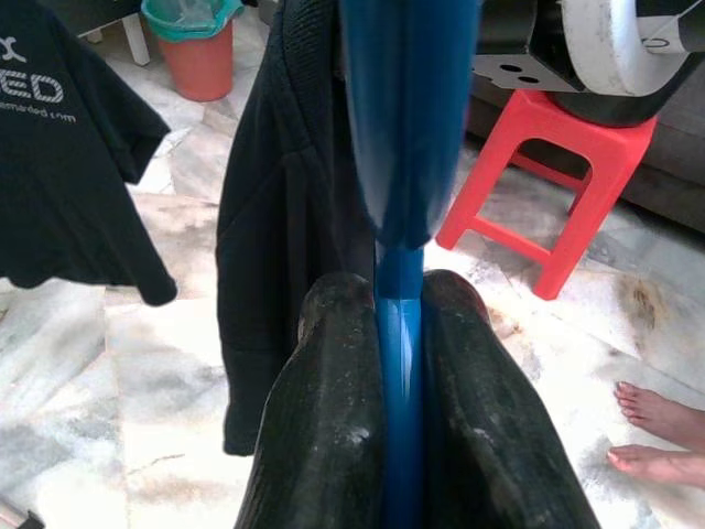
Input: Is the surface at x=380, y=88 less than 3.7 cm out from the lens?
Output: no
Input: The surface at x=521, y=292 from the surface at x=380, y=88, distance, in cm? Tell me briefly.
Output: Around 117.6 cm, point to point.
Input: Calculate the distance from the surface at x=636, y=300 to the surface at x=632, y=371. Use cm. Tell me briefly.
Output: Roughly 22.8 cm in a straight line.
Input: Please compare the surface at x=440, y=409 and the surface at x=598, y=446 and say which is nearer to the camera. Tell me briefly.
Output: Closer: the surface at x=440, y=409
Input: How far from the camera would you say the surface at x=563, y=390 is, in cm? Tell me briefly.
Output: 100.7 cm or so.
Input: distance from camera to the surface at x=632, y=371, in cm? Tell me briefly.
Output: Maybe 106.3 cm.
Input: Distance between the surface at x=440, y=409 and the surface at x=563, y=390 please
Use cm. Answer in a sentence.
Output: It's about 108.2 cm.
